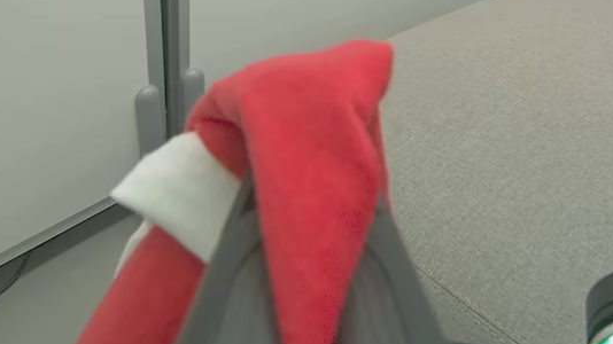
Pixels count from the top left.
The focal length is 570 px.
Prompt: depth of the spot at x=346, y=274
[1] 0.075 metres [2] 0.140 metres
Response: 1

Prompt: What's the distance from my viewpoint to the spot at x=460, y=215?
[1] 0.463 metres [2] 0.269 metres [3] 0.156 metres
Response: 1

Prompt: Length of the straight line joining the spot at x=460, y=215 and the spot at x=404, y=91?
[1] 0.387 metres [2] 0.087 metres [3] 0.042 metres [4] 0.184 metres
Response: 4

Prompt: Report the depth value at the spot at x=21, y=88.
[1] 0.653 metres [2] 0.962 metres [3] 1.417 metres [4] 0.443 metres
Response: 1

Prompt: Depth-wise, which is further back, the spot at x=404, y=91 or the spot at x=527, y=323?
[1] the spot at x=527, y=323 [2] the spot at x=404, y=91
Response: 2

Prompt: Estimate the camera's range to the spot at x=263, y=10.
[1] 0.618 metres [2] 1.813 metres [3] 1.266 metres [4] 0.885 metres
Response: 4

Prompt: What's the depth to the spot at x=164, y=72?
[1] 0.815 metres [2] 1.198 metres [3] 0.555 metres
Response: 1

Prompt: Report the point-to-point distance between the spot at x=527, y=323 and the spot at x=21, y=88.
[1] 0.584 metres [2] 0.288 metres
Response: 1

